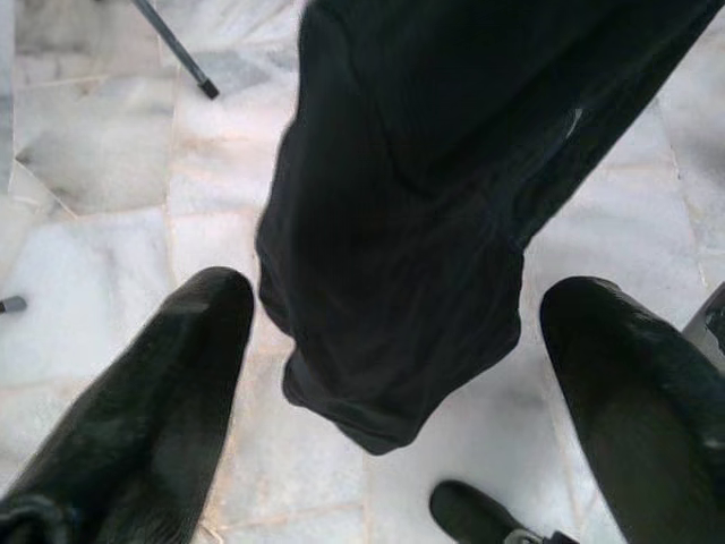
Give me the range from the camera to pixel <417, 469>.
A) 101 centimeters
B) 63 centimeters
Answer:
B) 63 centimeters
Tell me the distance from the viewpoint to pixel <525, 388>.
A) 36 centimeters
B) 65 centimeters
Answer:
B) 65 centimeters
Is pixel <249, 501> more than 100 centimeters from where the picture was taken?
A) Yes
B) No
Answer:
B) No
Distance of pixel <214, 241> from the lens?
A) 78 centimeters
B) 154 centimeters
Answer:
A) 78 centimeters
In three-dimensional space, how far apart are pixel <214, 241> and pixel <74, 339>?
A) 13 centimeters
B) 28 centimeters
Answer:
B) 28 centimeters
Give the depth of pixel <74, 339> relative to the camera.
A) 76 centimeters
B) 149 centimeters
Answer:
A) 76 centimeters
